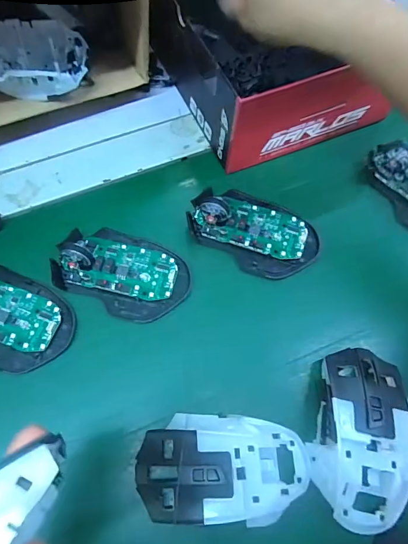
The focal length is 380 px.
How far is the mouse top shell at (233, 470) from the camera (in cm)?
24.9
